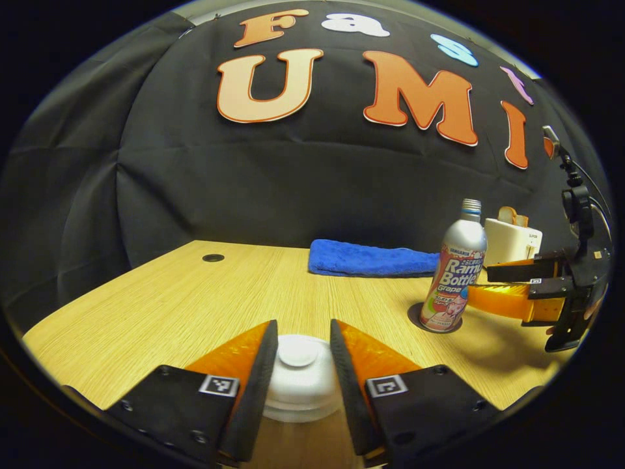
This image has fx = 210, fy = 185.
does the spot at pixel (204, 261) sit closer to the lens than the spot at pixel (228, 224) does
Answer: yes
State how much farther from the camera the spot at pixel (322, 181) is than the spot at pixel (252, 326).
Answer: 28.2 centimetres
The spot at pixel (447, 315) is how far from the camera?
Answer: 21.9 centimetres
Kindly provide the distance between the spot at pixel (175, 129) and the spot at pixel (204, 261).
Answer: 46.4 centimetres
